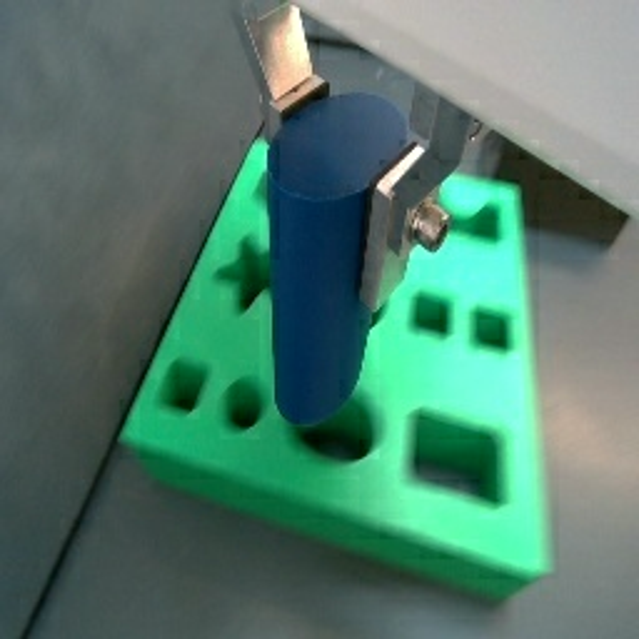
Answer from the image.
The z-distance from the camera to the point at (288, 158) is 4.8 inches.
The point at (193, 420) sits 9.1 inches from the camera.
Relative to the camera, the point at (318, 188) sits at a depth of 4.6 inches.
Along the camera's viewing axis, the point at (31, 582) is 8.8 inches out.
The z-distance from the camera to the point at (600, 393) is 11.5 inches.
The straight-line distance between the point at (582, 485) and the point at (193, 420) is 10.1 inches.
